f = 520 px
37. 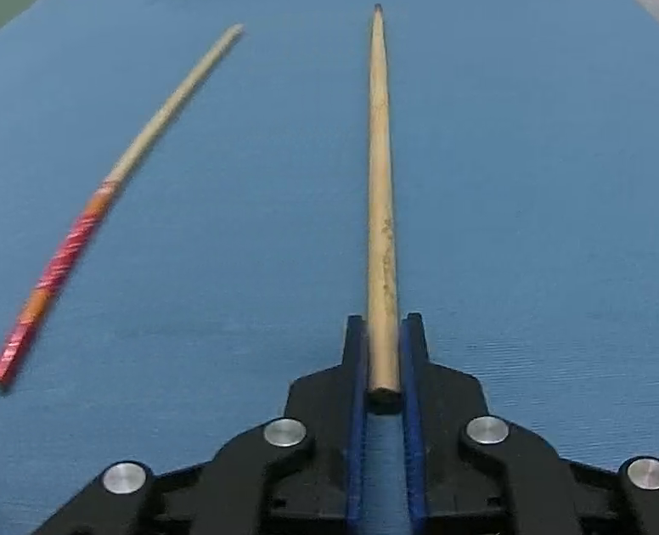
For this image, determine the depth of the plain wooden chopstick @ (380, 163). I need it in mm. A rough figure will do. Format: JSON {"estimate_mm": 180}
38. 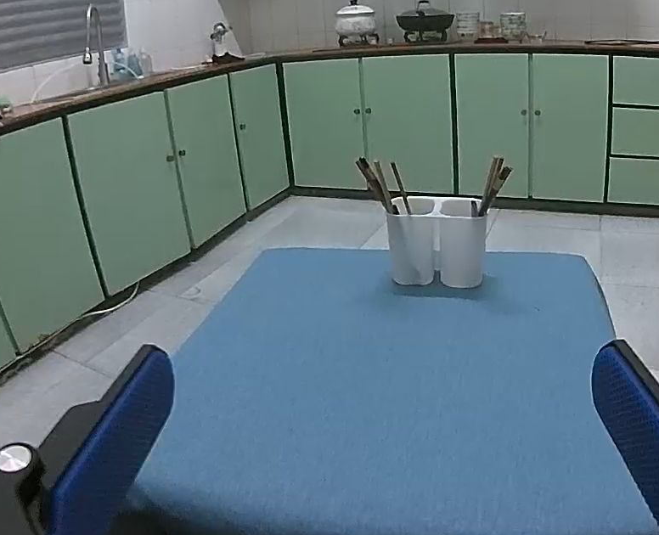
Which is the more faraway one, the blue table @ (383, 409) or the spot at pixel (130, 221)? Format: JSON {"estimate": "spot at pixel (130, 221)"}
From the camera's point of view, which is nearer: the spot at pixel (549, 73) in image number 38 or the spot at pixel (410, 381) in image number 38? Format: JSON {"estimate": "spot at pixel (410, 381) in image number 38"}
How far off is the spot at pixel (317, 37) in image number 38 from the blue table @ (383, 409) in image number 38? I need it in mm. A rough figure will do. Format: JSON {"estimate_mm": 2937}
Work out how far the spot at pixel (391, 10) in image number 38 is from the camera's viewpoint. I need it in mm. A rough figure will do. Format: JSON {"estimate_mm": 2757}
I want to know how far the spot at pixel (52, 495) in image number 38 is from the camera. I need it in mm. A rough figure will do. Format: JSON {"estimate_mm": 73}
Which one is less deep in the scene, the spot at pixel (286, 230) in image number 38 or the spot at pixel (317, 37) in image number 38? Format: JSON {"estimate": "spot at pixel (286, 230) in image number 38"}
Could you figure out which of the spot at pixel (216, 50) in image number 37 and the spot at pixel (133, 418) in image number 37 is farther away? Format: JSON {"estimate": "spot at pixel (216, 50) in image number 37"}
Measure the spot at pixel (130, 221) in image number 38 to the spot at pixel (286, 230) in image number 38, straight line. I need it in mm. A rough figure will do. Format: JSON {"estimate_mm": 805}
